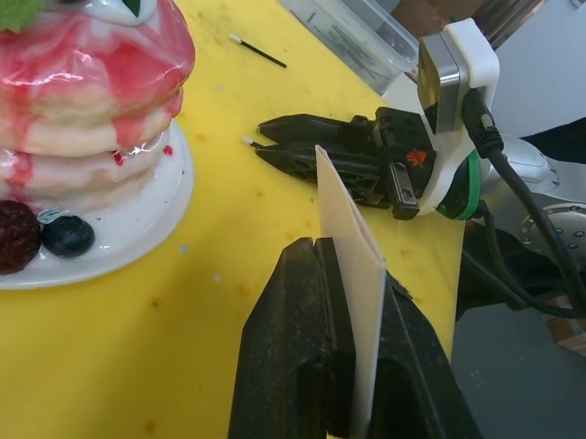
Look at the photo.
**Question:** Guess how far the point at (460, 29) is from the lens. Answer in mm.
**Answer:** I'd say 180 mm.

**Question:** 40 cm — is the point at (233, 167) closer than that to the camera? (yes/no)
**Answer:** yes

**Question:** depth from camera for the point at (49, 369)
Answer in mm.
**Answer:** Around 99 mm.

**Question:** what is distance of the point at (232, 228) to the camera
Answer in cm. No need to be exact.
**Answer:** 17 cm from the camera.

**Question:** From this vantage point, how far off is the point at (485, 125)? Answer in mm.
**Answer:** About 161 mm from the camera.

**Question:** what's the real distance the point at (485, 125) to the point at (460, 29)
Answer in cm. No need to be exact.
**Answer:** About 6 cm.

